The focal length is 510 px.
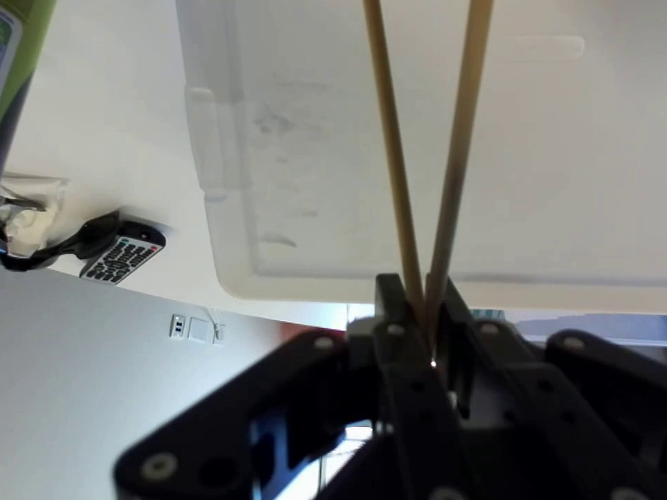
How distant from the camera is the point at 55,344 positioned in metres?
2.061

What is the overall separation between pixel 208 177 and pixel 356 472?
0.216m

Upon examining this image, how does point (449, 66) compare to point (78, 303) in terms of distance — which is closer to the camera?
point (449, 66)

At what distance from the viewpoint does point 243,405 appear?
0.098 metres

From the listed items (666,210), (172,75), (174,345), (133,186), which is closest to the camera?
(666,210)

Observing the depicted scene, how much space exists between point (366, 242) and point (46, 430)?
2.182m

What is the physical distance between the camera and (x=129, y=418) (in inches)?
91.73

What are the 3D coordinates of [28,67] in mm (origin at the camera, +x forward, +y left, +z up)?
(216, 131, 78)

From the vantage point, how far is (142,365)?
2418 mm

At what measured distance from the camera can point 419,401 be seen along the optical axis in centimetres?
9.4

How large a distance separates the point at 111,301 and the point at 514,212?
7.659 ft

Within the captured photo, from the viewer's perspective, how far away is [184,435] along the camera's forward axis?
0.293ft

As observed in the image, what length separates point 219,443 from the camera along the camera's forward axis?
8.8cm

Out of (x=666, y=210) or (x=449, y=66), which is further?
(x=666, y=210)

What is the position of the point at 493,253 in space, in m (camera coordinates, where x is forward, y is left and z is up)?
(0.296, -0.092, -0.002)

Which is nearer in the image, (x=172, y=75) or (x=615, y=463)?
(x=615, y=463)

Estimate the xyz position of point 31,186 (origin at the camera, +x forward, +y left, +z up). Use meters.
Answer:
(0.461, 0.278, 0.058)

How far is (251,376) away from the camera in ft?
0.351

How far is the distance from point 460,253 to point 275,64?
14.6 centimetres

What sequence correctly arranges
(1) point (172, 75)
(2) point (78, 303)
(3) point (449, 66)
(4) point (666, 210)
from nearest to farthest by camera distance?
1. (3) point (449, 66)
2. (4) point (666, 210)
3. (1) point (172, 75)
4. (2) point (78, 303)

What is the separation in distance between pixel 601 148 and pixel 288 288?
0.610 ft

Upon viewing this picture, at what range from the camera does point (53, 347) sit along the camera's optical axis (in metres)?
2.053

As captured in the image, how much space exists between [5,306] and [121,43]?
6.600 ft
